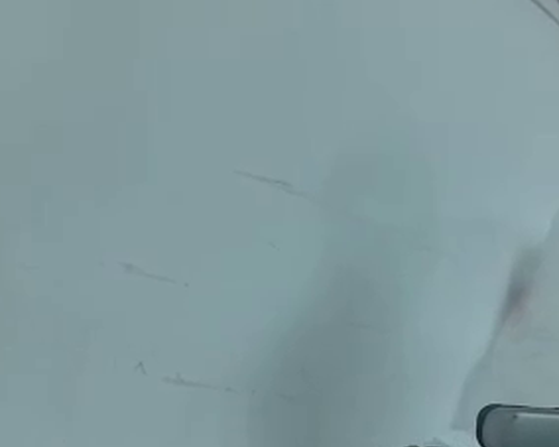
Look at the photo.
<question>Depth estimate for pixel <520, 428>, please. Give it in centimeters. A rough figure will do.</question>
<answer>8 centimeters.</answer>
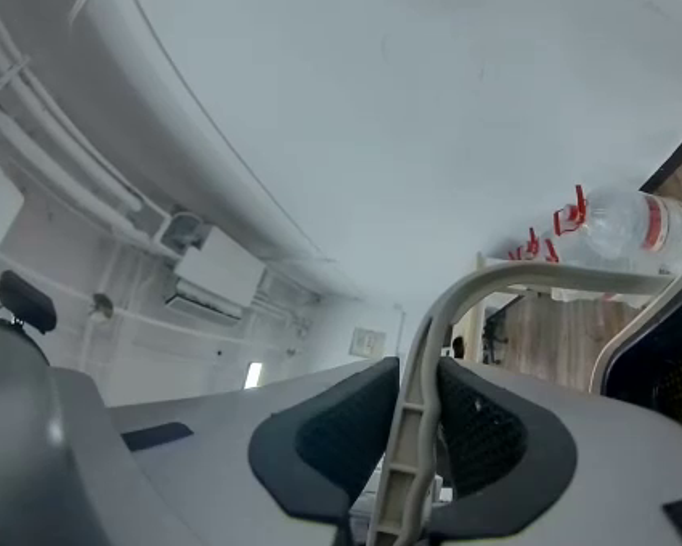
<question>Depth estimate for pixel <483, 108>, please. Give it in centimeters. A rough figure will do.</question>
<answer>56 centimeters.</answer>
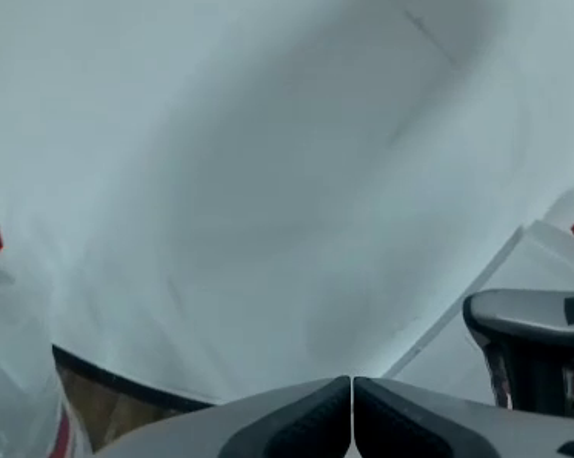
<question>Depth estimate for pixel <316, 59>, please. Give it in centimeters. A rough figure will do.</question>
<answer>25 centimeters.</answer>
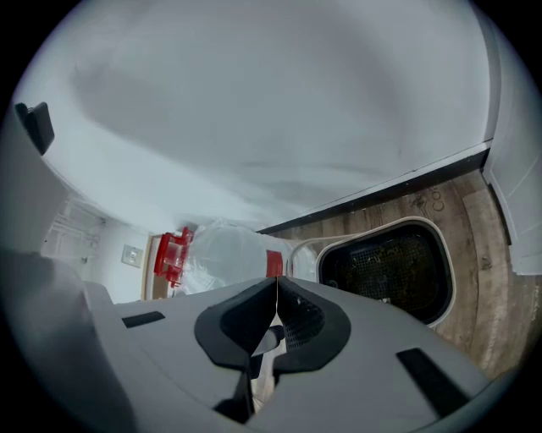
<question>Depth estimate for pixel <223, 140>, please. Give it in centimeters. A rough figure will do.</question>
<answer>23 centimeters.</answer>
